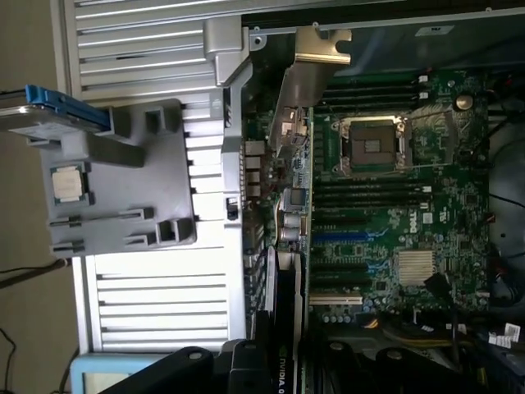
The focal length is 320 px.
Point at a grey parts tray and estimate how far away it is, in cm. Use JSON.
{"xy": [119, 193], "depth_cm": 46.5}
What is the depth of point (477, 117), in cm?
39.9
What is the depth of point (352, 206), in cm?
41.9
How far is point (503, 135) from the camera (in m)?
0.40
